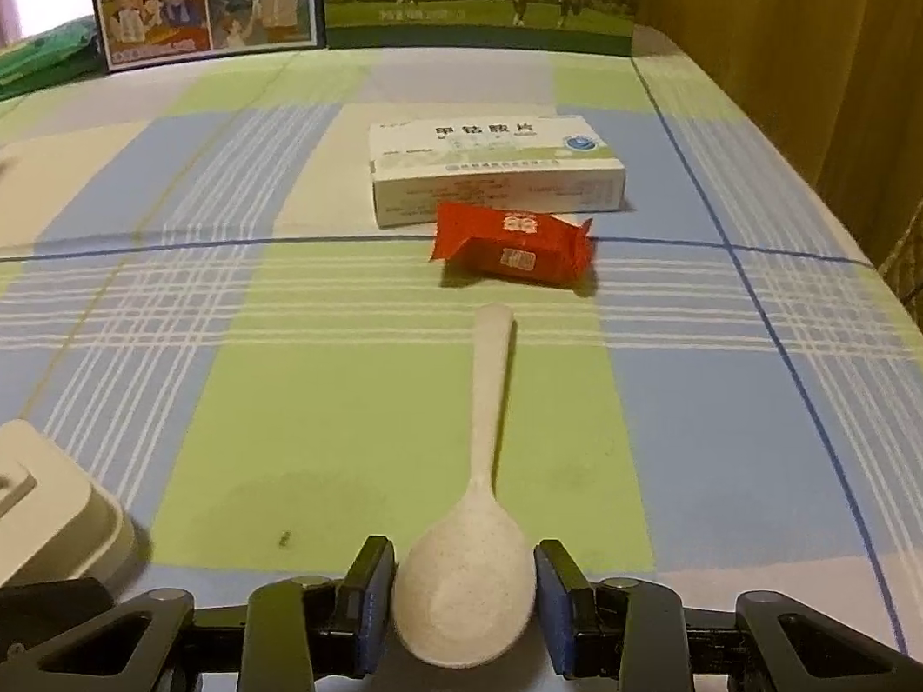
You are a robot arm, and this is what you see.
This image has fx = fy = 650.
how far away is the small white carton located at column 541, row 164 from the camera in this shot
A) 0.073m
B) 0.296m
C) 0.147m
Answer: B)
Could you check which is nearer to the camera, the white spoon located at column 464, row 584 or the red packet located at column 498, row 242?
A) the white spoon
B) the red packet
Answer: A)
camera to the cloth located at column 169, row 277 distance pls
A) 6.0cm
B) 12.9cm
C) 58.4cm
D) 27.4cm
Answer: D)
